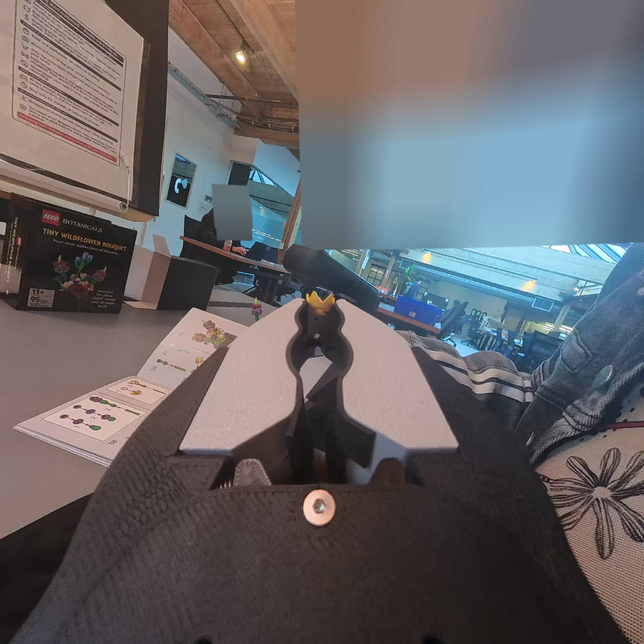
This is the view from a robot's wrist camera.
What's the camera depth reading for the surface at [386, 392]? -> 0.077 metres.
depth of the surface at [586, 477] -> 0.179 metres.
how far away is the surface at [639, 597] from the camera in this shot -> 0.119 metres.
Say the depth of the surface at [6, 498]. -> 0.138 metres.
